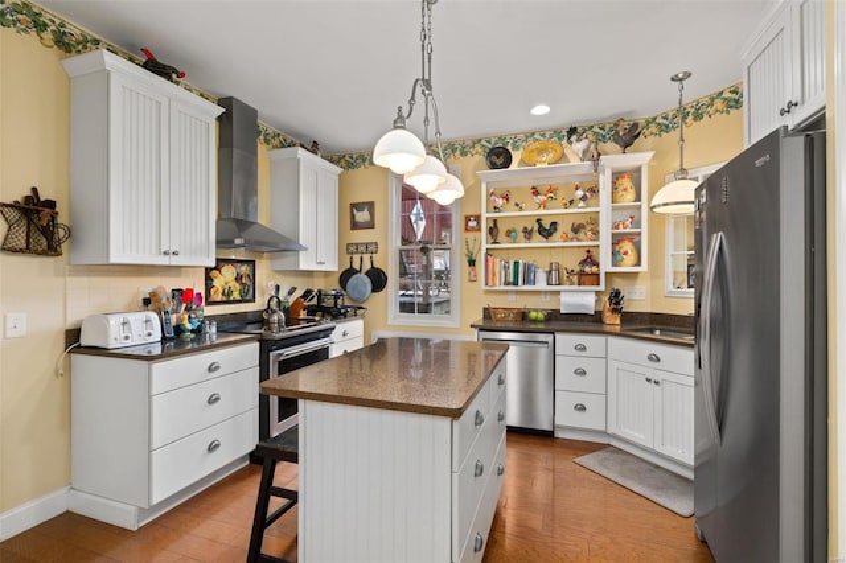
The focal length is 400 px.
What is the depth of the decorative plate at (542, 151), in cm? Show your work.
Edge pixels: (521, 155), (564, 152)
Actual size ≈ 39.9 cm
Size in the image = √((564 - 521)² + (155 - 152)²) = 43 px
Depth = focal length · actual size / size in the image = 400 · 39.9 / 43 = 371.2 cm
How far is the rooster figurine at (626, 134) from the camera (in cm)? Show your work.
Edge pixels: (638, 121), (614, 144)
Actual size ≈ 28.3 cm
Size in the image = √((638 - 614)² + (144 - 121)²) = 33 px
Depth = focal length · actual size / size in the image = 400 · 28.3 / 33 = 343.0 cm
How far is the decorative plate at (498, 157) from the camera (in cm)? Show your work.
Edge pixels: (484, 157), (513, 157)
Actual size ≈ 26.5 cm
Size in the image = 513 - 484 = 29 px
Depth = focal length · actual size / size in the image = 400 · 26.5 / 29 = 365.5 cm
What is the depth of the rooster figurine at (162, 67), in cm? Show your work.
Edge pixels: (140, 49), (184, 77)
Actual size ≈ 32.1 cm
Size in the image = √((184 - 140)² + (77 - 49)²) = 52 px
Depth = focal length · actual size / size in the image = 400 · 32.1 / 52 = 246.9 cm
